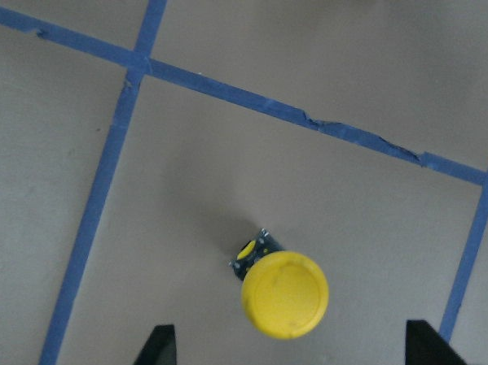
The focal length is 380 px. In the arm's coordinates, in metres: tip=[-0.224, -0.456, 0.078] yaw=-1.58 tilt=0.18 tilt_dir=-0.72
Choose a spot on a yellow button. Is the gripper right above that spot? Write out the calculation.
Yellow button: at (284, 288)
Spot straight below the gripper: (285, 327)
Offset right in the image ≈ 0.001 m
Offset up in the image ≈ 0.018 m
Image right, in the arm's axes = (cos(yaw), sin(yaw)) = (cos(-1.58), sin(-1.58)) = (-0.009, -1.000)
Image up, in the arm's axes = (-sin(yaw), cos(yaw)) = (1.000, -0.009)
Move = offset right × image right + offset up × image up = 0.001 × (-0.009, -1.000) + 0.018 × (1.000, -0.009) = (0.018, -0.001) m
Goal = tip + move = (-0.224, -0.456) + (0.018, -0.001) = (-0.206, -0.457) m
Length of the move = √(0.018² + (-0.001)²) = 0.018 m
Lined up (within 0.02 m)? 0.018 < 0.02, so yes
